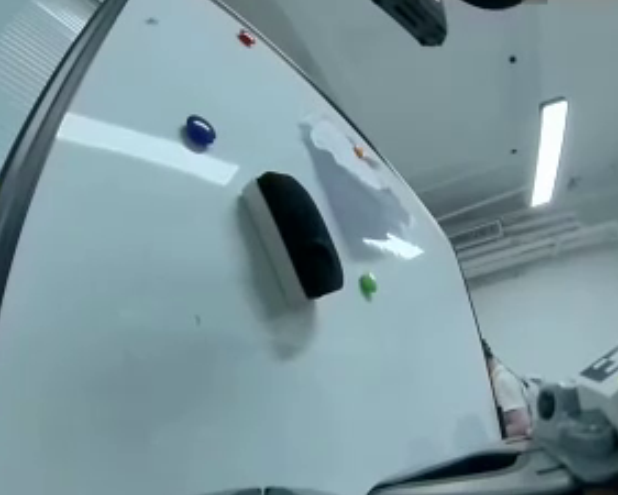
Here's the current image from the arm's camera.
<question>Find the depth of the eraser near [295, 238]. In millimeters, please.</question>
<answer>269 mm</answer>
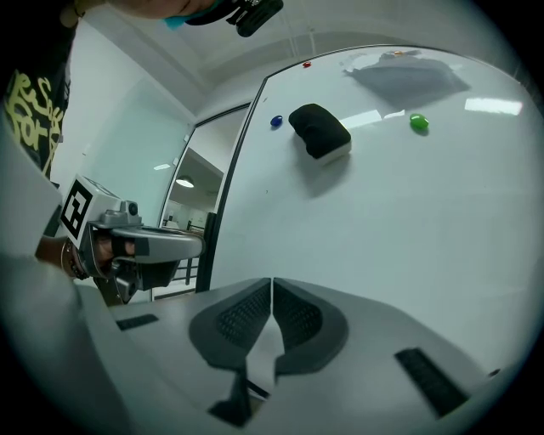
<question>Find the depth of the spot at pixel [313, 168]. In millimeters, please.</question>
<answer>182 mm</answer>
